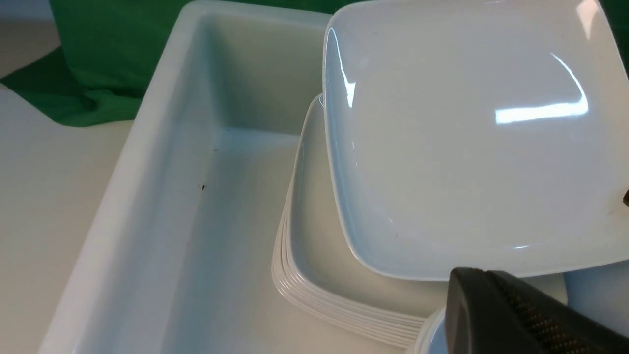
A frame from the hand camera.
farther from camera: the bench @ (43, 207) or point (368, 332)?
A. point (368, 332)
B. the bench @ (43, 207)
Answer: B
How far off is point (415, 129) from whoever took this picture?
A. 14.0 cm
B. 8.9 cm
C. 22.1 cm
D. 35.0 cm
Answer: D
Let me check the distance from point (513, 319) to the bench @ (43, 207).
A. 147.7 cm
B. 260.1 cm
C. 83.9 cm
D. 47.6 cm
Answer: D
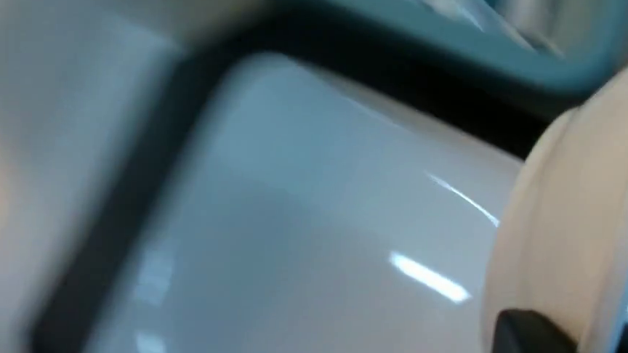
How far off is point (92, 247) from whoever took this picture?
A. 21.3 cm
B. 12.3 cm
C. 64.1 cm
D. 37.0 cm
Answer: D
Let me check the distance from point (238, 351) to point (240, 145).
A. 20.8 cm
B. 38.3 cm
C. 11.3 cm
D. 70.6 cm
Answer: C
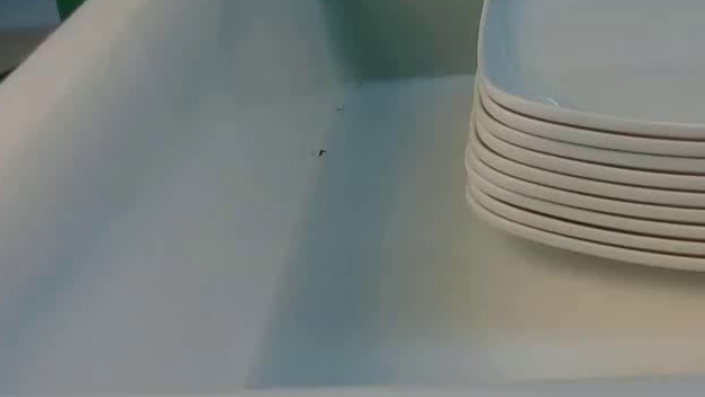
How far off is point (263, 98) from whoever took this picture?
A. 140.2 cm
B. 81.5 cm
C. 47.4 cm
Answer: C
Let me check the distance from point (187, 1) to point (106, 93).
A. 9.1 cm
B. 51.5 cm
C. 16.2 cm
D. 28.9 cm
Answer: A
